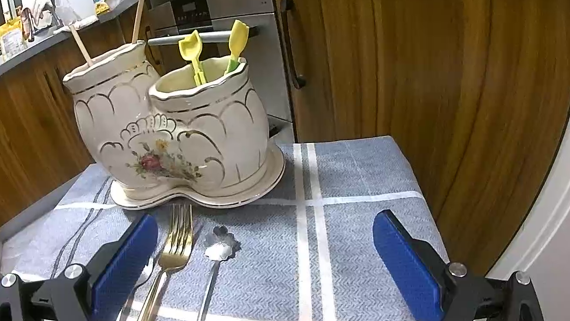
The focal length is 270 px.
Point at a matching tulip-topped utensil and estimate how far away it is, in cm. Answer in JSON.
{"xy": [192, 45], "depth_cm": 22.9}
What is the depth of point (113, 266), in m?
0.070
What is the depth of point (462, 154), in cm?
27.8
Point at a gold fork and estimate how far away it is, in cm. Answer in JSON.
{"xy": [175, 255], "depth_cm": 20.2}
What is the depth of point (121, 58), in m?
0.179
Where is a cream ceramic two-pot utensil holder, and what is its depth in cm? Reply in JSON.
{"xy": [201, 139], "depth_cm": 18.4}
